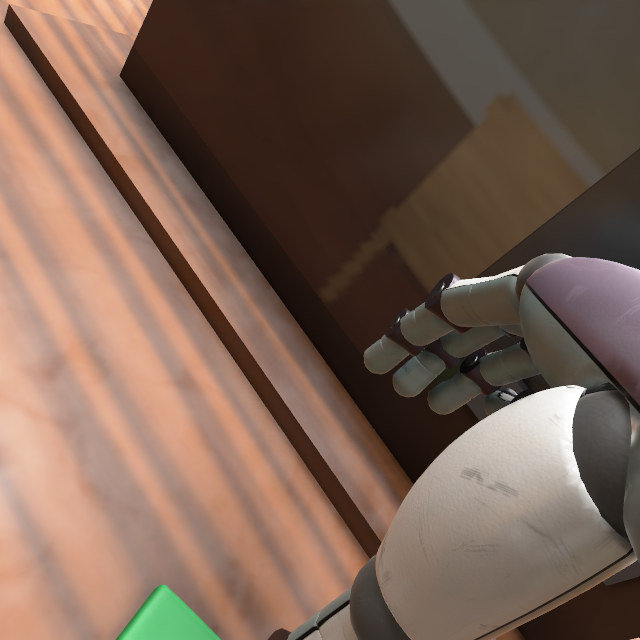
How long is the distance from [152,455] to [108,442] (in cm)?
2.5

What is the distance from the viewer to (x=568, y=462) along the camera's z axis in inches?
2.90

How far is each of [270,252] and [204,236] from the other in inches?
2.04

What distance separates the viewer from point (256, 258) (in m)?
0.40

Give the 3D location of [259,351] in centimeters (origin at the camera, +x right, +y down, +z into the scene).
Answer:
(-4.2, 2.2, 35.4)

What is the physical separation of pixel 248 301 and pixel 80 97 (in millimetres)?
209

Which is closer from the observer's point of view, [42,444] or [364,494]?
[42,444]

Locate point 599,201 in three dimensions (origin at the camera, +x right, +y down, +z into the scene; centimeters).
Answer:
(14.7, -6.2, 26.6)

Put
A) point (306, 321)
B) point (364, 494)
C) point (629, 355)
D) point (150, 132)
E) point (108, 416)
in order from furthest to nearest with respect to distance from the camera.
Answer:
point (150, 132), point (306, 321), point (364, 494), point (108, 416), point (629, 355)

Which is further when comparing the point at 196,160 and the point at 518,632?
the point at 196,160

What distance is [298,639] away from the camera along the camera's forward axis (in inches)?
4.54

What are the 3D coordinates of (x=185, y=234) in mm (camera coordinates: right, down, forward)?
(-100, -64, 378)

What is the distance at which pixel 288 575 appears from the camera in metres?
0.29

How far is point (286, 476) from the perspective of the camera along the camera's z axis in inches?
12.96

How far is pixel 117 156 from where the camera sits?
0.38 meters

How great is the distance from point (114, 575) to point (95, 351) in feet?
0.40

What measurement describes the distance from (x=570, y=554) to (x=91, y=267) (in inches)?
12.70

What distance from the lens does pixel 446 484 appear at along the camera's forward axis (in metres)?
0.09

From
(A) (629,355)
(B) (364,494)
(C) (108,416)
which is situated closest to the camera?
(A) (629,355)

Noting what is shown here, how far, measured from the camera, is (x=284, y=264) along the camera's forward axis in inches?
15.36

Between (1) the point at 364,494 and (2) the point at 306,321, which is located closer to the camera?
(1) the point at 364,494

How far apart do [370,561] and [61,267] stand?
283 mm

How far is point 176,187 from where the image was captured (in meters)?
0.40
